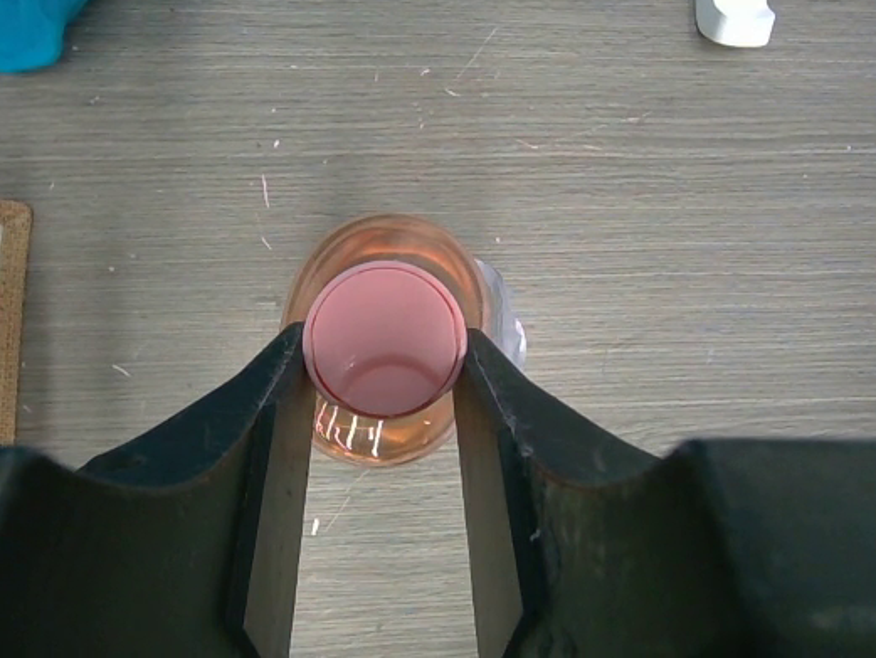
Q1. whats the distance to the pink-capped amber bottle at x=370, y=246 from the gripper fingers
Answer in cm. No need to be exact.
A1. 3 centimeters

